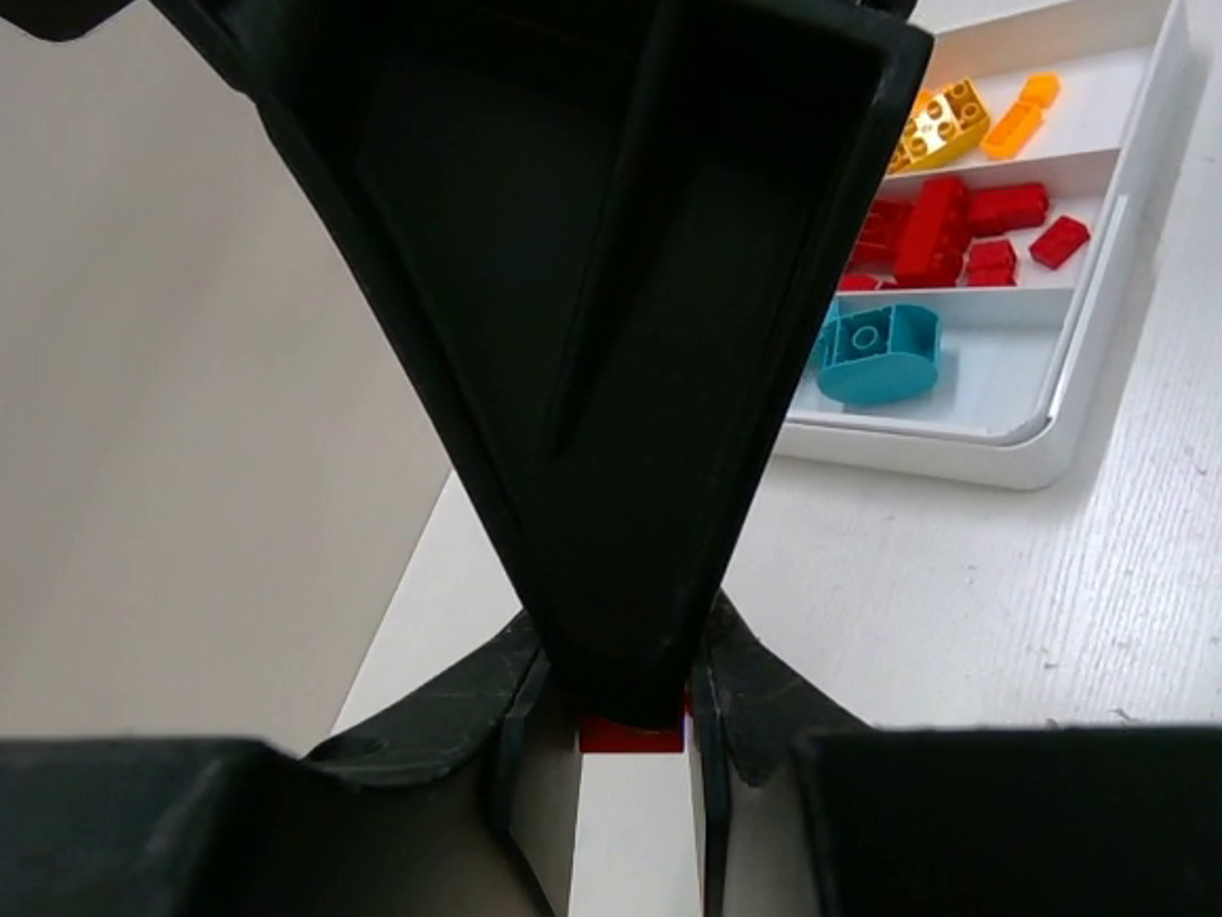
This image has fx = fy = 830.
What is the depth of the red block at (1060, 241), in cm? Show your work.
Real size ≈ 2.6 cm
Endpoints: (1040, 262), (1079, 223)
Size in pixels = sqrt((1079 - 1040)^2 + (262 - 223)^2) = 55 px
Depth = focal length * real size / size in pixels = 830 * 2.6 / 55 = 39.2 cm
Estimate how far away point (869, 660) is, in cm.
39.7
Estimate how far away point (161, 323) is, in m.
0.49
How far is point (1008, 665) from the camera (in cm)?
35.8
